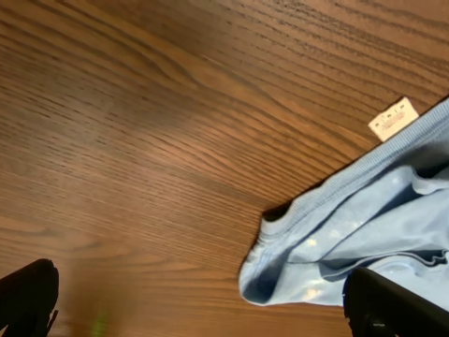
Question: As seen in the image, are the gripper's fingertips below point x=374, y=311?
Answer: No.

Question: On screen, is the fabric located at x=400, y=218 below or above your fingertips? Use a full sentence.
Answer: In the 2D image, the fabric located at x=400, y=218 is above the fingertips.

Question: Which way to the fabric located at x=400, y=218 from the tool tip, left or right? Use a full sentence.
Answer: For alignment with the fabric located at x=400, y=218, the direction of travel is right.

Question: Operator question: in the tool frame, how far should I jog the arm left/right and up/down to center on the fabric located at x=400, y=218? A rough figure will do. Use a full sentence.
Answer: The sideways and vertical offset from the gripper's axis to the fabric located at x=400, y=218 is 0.16 meters right and 0.07 meters down.

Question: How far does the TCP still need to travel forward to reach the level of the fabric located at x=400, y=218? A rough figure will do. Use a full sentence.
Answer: The forward offset of the fabric located at x=400, y=218 from the gripper's fingertips along the approach axis is 0.13 meters.

